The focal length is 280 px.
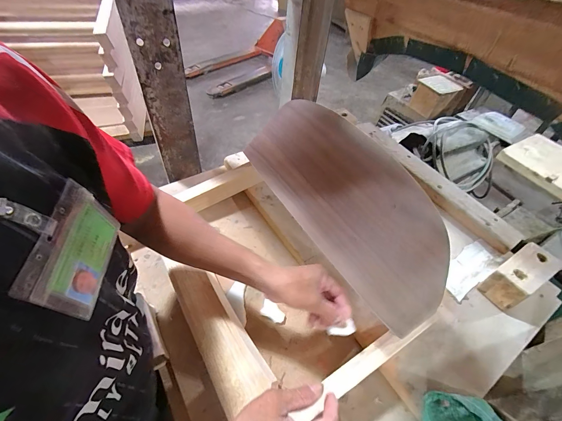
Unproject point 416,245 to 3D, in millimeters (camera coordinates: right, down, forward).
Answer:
(177, 46, 360)

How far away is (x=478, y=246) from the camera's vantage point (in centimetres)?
65.9

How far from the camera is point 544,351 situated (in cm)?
47.3

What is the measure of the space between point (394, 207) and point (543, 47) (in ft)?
0.927

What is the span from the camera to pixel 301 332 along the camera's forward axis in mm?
527

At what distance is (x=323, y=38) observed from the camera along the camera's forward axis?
740 millimetres

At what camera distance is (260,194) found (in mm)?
721

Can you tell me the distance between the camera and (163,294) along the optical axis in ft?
1.846

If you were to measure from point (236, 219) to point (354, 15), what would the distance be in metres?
0.521

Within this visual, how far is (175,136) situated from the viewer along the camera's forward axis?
2.293 feet

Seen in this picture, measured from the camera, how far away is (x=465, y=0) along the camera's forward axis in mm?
394

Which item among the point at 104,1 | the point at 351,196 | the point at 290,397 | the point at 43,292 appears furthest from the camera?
the point at 104,1

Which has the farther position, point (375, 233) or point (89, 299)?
point (375, 233)

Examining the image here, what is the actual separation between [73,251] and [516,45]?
58.7 cm

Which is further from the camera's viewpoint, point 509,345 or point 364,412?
point 509,345

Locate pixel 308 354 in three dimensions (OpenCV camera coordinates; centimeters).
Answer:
(5.1, 26.4, 50.5)

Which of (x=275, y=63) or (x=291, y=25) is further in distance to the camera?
(x=275, y=63)

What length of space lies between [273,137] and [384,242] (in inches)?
11.35

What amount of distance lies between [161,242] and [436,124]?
127.8 cm

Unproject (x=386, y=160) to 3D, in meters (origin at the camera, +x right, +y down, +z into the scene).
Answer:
(0.144, -0.069, 0.376)

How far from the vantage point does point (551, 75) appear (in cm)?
36.0

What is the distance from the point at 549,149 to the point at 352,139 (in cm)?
131.1

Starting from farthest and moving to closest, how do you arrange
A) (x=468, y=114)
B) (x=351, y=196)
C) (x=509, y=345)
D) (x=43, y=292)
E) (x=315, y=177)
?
(x=468, y=114) → (x=509, y=345) → (x=315, y=177) → (x=351, y=196) → (x=43, y=292)
